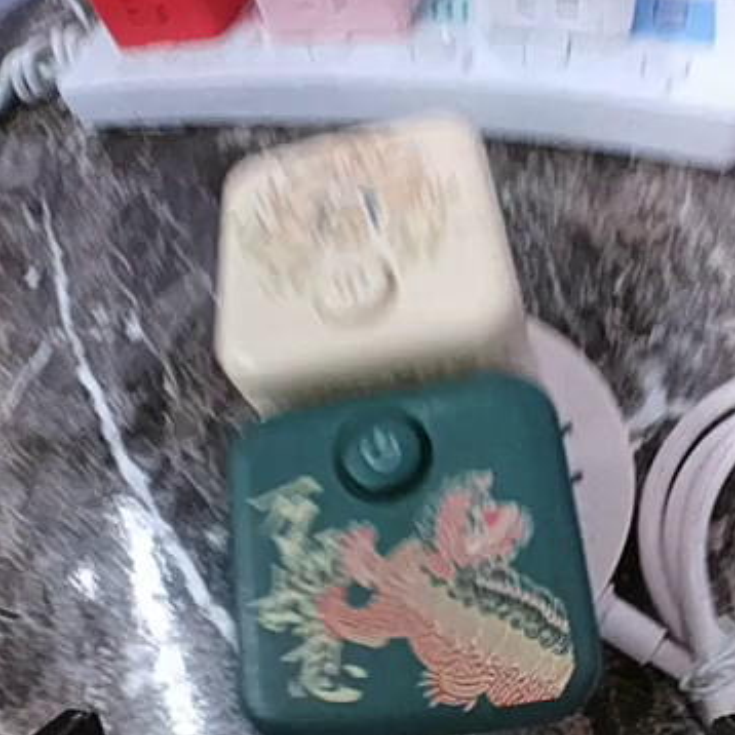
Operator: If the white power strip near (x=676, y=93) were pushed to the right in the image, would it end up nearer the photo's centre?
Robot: No.
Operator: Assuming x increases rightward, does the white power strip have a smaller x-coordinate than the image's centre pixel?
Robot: No.
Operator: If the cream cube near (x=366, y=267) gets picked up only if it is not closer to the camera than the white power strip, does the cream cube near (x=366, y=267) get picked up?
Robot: No.
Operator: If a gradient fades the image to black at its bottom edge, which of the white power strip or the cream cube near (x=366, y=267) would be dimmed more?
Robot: The cream cube.
